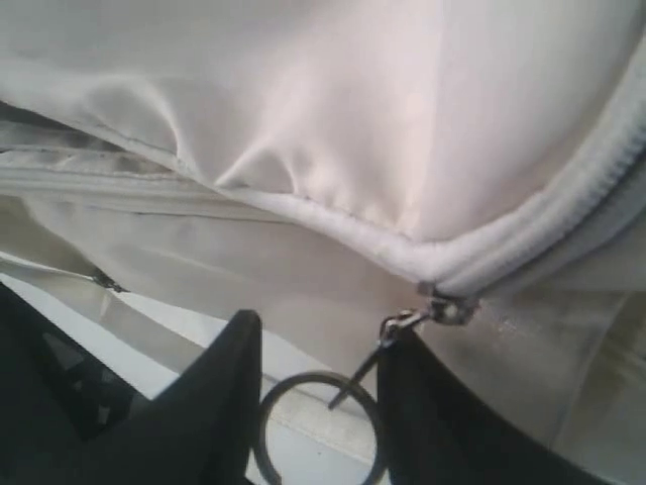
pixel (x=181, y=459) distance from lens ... 6.2 centimetres.
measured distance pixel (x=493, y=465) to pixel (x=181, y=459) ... 3.9 centimetres.
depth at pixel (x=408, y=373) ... 8.7 centimetres.
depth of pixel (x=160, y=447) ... 6.5 centimetres.
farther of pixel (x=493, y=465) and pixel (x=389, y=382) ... Pixel (x=389, y=382).
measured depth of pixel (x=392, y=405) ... 8.0 centimetres.
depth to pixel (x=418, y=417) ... 7.9 centimetres.
